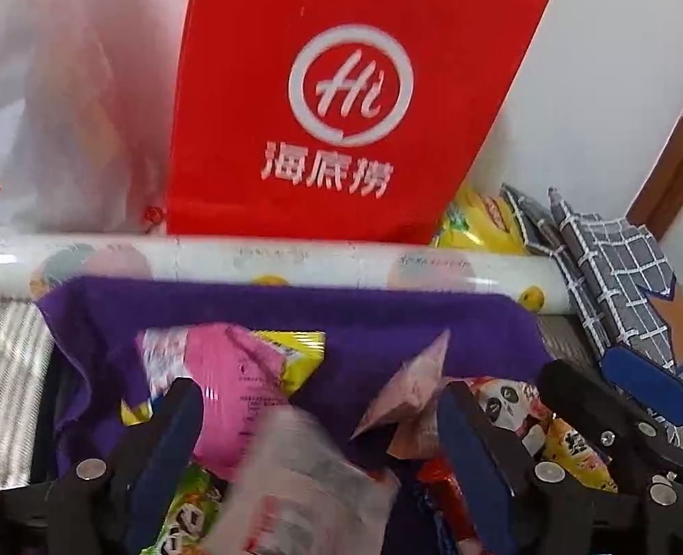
the blurred white packet at (306, 504) depth (from camera):
14 cm
the spot at (651, 433) depth (from camera):
10 cm
the spot at (406, 210) depth (from camera):
33 cm
the spot at (220, 165) depth (from camera):
28 cm
the spot at (441, 329) depth (from camera):
32 cm
the spot at (148, 483) depth (from camera):
7 cm
the spot at (302, 6) depth from viewpoint:
21 cm
sensor-to-spot at (22, 386) distance:
19 cm
